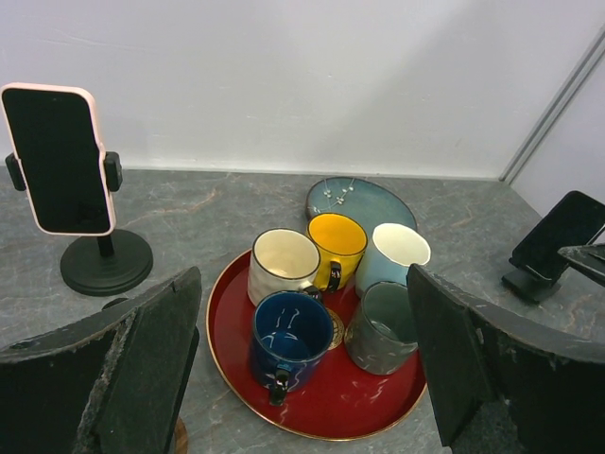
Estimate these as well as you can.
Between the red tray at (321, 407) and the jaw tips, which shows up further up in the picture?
the jaw tips
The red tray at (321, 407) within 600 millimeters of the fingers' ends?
yep
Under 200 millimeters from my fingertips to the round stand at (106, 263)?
nope
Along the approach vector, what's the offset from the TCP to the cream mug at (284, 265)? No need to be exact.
roughly 194 millimeters
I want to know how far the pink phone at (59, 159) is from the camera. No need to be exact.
roughly 348 millimeters
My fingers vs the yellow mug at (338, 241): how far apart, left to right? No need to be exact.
48 millimeters to the right
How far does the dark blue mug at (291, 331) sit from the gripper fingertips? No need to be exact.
roughly 328 millimeters
